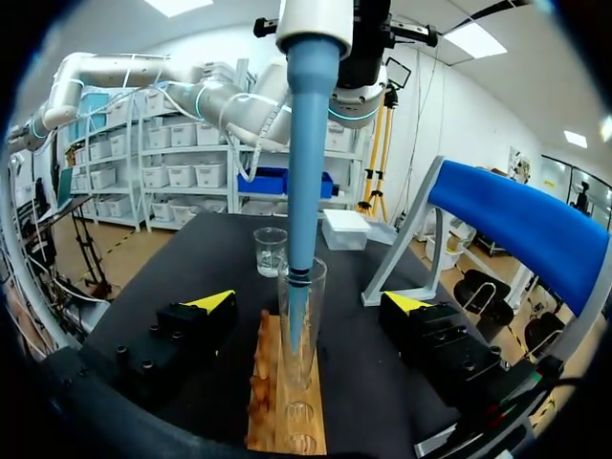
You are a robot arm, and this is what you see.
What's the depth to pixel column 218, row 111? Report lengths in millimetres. It's about 316 millimetres away.
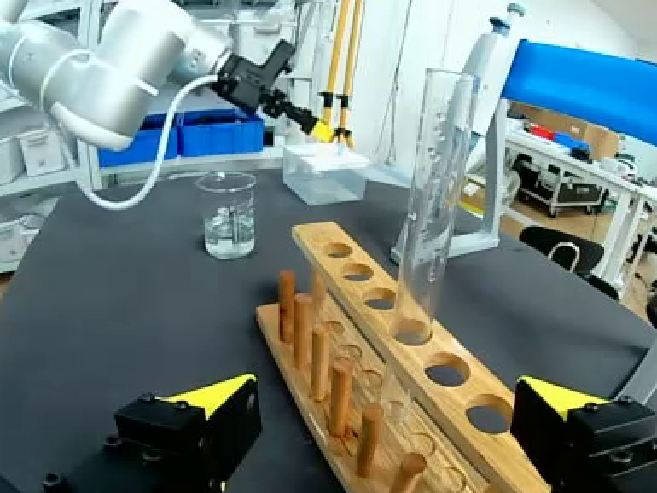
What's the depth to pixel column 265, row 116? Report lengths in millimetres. It's about 2218 millimetres away.
